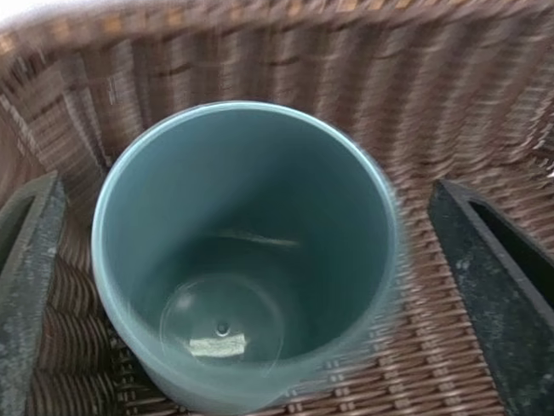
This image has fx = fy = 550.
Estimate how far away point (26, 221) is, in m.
0.109
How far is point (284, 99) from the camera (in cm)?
22.0
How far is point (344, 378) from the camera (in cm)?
23.4
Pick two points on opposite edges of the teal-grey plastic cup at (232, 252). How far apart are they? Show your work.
Physical size ≈ 7.6 cm
Endpoints: (120, 335), (367, 155)
Size in the image = √((367 − 120)² + (335 − 155)²) = 306 px
